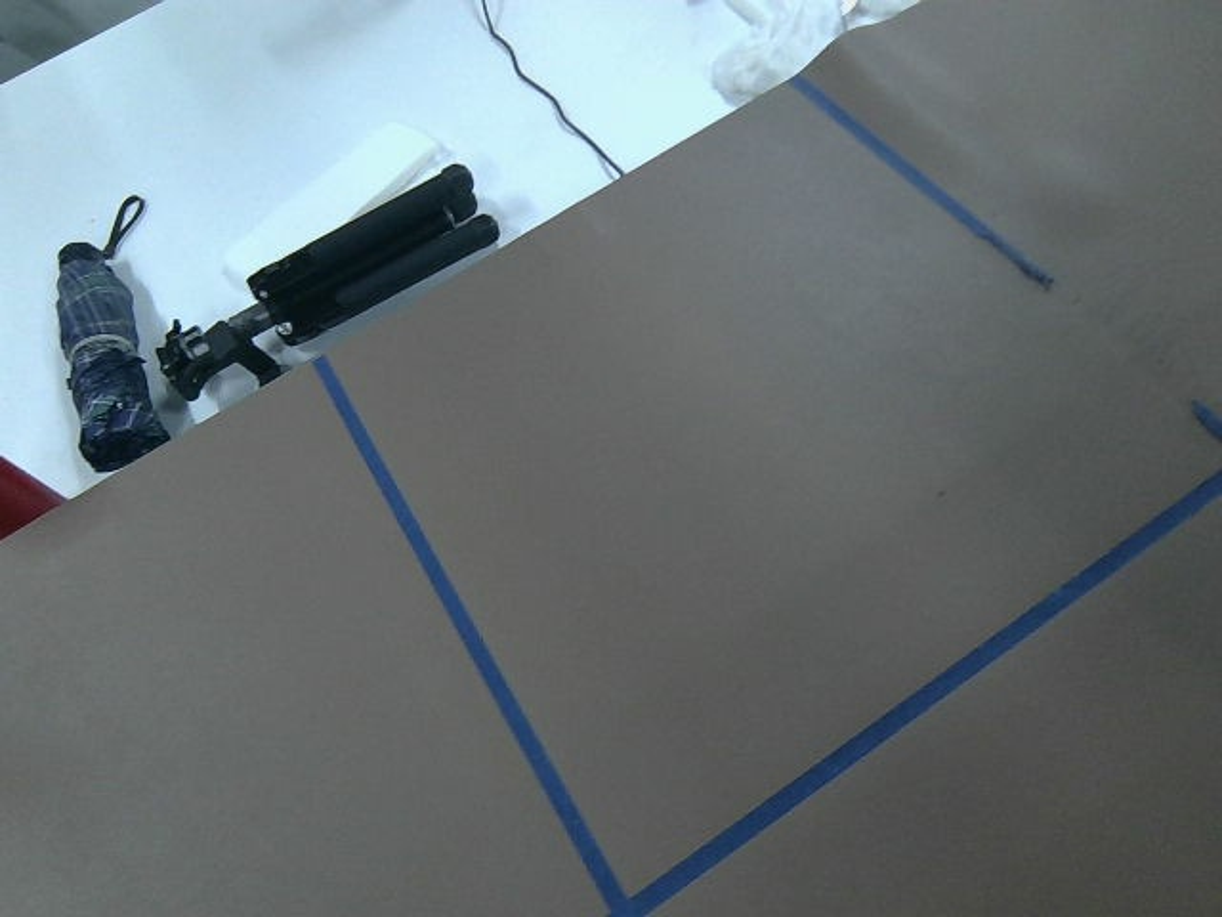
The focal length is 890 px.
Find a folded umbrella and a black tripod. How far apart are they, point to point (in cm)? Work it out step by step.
Folded umbrella: at (105, 373), depth ≈ 69.4 cm
Black tripod: at (354, 268), depth ≈ 70.3 cm
Gap across the image ≈ 20.9 cm
Depth gap = 70.3 - 69.4 = 0.9 cm
Straight-line distance = sqrt(gap across the image^2 + depth gap^2) = sqrt(20.9^2 + 0.9^2) = 20.9 cm
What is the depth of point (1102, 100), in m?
0.60
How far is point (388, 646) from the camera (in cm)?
50.0
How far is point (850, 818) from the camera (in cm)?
42.5
